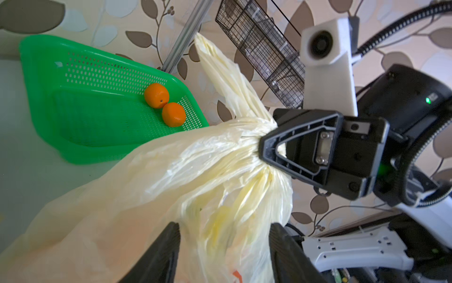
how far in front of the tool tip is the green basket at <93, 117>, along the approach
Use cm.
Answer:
29.6 centimetres
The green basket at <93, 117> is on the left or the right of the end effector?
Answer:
Left
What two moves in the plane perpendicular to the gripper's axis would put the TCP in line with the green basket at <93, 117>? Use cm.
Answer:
31.5 centimetres to the left and 3.4 centimetres down
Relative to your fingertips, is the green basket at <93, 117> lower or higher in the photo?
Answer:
Higher
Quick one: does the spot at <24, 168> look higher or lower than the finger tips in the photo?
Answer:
Higher
